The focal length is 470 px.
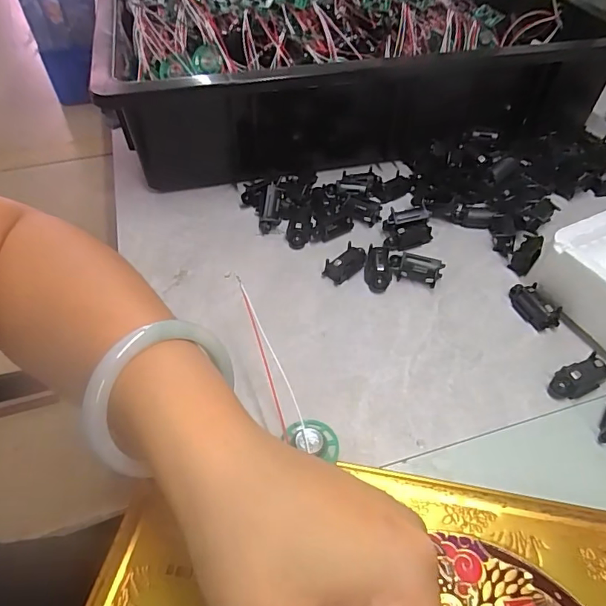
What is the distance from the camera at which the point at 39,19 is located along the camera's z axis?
2.056 meters

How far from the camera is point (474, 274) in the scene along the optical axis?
0.330 m

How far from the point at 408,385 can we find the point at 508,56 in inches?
10.76

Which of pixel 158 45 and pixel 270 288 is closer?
pixel 270 288

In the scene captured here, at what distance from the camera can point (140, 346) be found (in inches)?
7.54

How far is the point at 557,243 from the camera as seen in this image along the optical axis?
0.923 feet

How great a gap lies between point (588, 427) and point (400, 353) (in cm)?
10.7

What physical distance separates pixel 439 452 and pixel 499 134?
0.965ft

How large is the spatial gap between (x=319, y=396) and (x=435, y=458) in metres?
0.068

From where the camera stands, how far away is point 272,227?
0.355 metres

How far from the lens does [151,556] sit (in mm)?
197

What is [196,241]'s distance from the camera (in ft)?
1.162

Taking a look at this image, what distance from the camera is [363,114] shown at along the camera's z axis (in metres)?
0.397

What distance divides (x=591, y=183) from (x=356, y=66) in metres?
0.222

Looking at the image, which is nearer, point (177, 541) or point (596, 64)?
point (177, 541)

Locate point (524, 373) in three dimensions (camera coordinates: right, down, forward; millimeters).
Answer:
(130, 41, 272)

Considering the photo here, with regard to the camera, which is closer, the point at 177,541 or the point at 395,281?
the point at 177,541

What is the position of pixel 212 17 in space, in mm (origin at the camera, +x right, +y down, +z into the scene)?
(-82, -259, 429)

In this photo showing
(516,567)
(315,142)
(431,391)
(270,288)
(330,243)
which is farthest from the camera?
(315,142)

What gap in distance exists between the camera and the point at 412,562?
0.454ft

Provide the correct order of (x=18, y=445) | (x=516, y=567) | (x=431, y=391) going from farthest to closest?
(x=18, y=445) > (x=431, y=391) > (x=516, y=567)

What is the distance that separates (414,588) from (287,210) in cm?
27.9

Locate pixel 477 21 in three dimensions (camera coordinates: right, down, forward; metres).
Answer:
(0.177, -0.286, 0.472)
